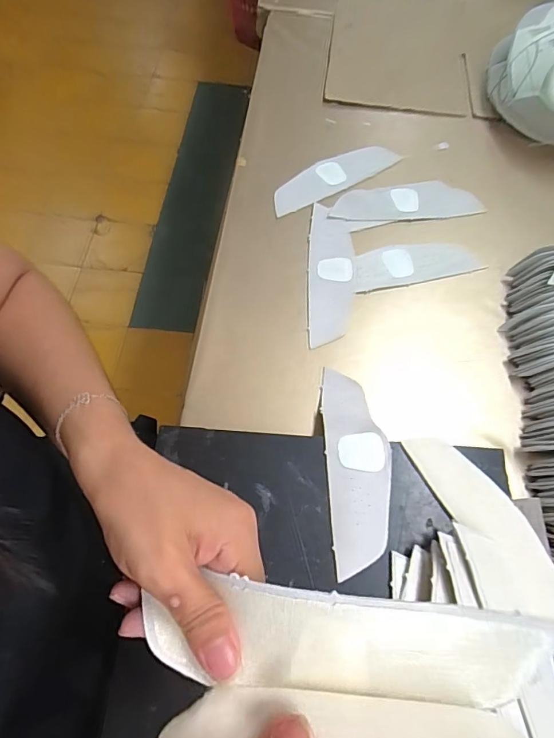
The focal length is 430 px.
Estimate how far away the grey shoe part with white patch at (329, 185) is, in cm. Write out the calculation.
Opposite edges: (274, 211), (399, 155)
True size ≈ 17.5 cm
Apparent size = √((399 - 274)² + (211 - 155)²) = 137 px
Depth = focal length · true size / apparent size = 430 · 17.5 / 137 = 54.9 cm
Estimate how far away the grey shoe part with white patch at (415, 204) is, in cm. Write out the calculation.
Opposite edges: (328, 214), (481, 203)
True size ≈ 18.8 cm
Apparent size = √((481 - 328)² + (214 - 203)²) = 153 px
Depth = focal length · true size / apparent size = 430 · 18.8 / 153 = 52.8 cm
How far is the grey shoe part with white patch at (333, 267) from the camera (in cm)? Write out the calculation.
Opposite edges: (319, 204), (319, 347)
True size ≈ 16.1 cm
Apparent size = 347 - 204 = 143 px
Depth = focal length · true size / apparent size = 430 · 16.1 / 143 = 48.4 cm
